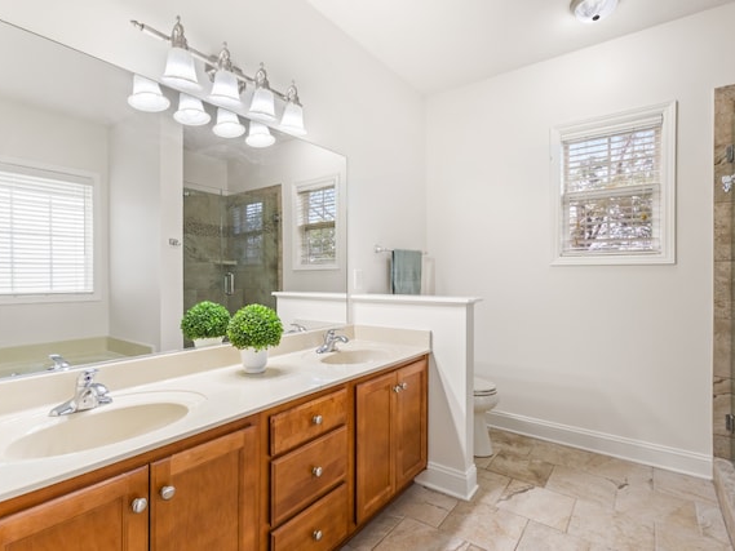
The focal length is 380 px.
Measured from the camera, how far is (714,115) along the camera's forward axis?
2.19 meters

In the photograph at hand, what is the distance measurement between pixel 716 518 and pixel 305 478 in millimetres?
2061

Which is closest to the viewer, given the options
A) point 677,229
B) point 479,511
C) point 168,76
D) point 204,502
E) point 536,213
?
point 204,502

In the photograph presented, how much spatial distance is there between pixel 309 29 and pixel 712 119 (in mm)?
2390

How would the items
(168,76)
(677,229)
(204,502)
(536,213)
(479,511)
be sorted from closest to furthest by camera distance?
1. (204,502)
2. (168,76)
3. (479,511)
4. (677,229)
5. (536,213)

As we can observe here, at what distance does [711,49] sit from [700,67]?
0.10 metres

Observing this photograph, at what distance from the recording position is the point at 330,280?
2340 millimetres

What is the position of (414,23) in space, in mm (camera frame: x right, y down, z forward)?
(288, -1549, 2355)

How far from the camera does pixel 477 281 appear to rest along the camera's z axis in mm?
3027

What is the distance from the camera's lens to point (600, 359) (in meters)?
2.56

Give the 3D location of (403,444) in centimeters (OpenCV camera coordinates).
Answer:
(19, 87, 196)

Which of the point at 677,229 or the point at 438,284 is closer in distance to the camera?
the point at 677,229

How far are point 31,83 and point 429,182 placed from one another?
261 centimetres

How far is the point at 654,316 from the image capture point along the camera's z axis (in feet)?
7.82

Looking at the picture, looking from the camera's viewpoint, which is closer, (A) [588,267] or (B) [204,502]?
(B) [204,502]

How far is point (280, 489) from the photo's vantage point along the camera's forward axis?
4.28 feet

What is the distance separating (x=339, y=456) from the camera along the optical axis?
5.12 ft

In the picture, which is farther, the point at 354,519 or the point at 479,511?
the point at 479,511

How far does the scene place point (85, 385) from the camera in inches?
47.0

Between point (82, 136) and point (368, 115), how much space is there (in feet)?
5.79

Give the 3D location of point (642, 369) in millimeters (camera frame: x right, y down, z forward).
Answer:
(1764, 603, 2431)

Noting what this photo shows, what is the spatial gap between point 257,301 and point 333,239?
674mm

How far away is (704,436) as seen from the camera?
2.25 meters
